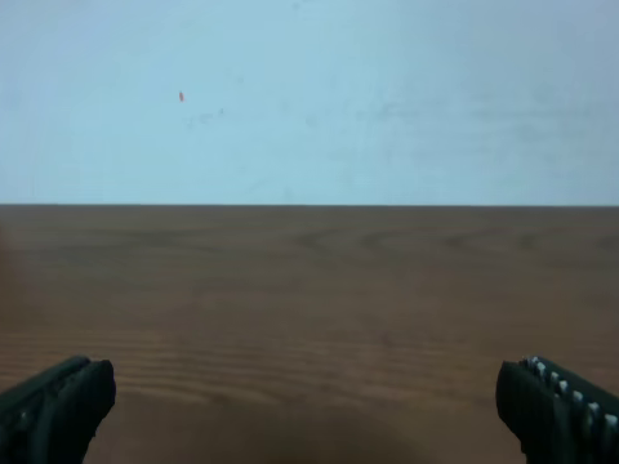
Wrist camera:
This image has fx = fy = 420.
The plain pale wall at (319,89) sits 22 in from the camera.
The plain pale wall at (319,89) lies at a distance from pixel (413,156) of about 7 in.
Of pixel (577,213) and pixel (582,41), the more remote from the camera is pixel (577,213).
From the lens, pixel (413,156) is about 24 in away.
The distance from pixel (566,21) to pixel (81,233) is 27 in.
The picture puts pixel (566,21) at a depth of 20 in.
